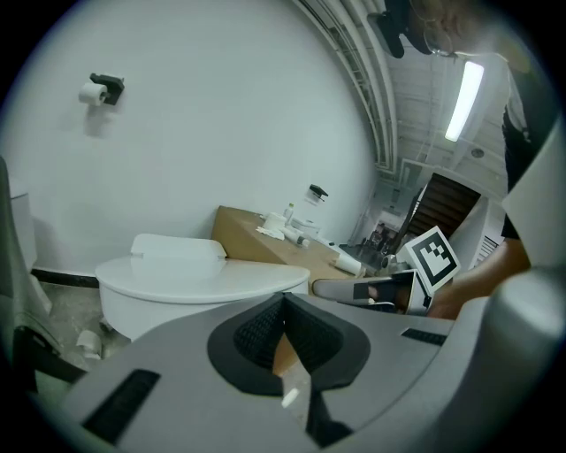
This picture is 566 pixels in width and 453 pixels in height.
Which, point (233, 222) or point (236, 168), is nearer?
point (233, 222)

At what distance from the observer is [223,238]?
68.3cm

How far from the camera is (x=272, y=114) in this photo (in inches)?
29.65

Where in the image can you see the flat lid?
(199, 279)

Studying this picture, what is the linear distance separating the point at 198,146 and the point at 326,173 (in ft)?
4.299

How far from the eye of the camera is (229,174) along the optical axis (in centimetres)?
76.6

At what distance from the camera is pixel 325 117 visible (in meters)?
1.053

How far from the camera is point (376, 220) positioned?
3.661 meters

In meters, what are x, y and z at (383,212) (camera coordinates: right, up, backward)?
(3.122, 0.468, -3.522)

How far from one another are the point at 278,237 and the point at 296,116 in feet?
3.135

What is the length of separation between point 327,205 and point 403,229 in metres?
3.232

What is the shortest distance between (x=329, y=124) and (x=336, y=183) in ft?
2.510

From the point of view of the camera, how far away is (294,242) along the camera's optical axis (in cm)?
70.7

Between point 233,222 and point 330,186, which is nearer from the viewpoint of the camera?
point 233,222

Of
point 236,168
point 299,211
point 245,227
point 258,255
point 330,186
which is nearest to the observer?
point 258,255

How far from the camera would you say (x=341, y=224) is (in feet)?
8.047

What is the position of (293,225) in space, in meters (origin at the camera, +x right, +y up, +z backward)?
(0.100, 0.024, -1.130)

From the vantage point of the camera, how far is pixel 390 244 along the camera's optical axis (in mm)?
3393
